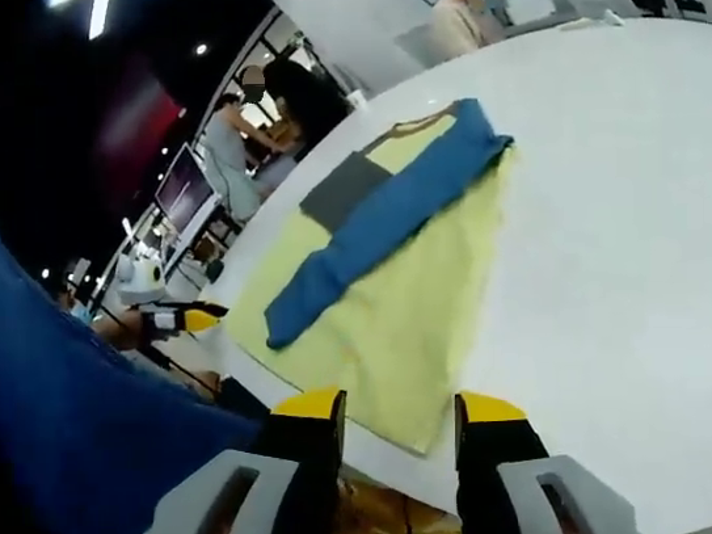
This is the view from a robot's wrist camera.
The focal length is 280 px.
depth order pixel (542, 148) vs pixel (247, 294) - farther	Pixel (247, 294).
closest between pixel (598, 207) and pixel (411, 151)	Pixel (598, 207).
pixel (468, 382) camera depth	121 mm.
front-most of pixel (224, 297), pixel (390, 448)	Pixel (390, 448).
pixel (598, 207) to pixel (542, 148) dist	98 mm.
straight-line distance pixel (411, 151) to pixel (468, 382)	320 mm.
